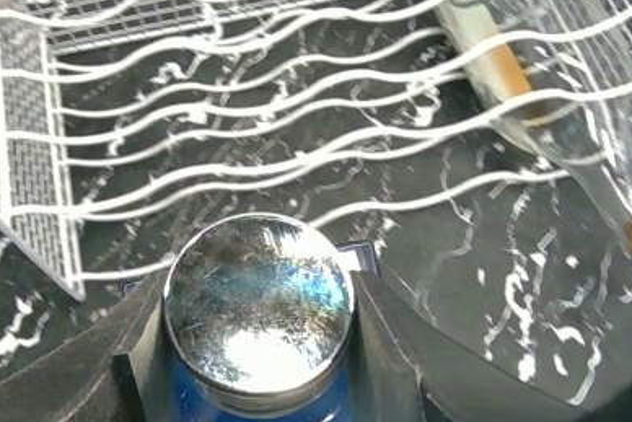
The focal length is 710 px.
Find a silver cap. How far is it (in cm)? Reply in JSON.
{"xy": [258, 284], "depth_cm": 13.7}
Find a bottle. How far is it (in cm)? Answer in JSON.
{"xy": [579, 134], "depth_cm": 44.9}
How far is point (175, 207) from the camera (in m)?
0.473
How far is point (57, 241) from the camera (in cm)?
43.5
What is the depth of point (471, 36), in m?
0.486
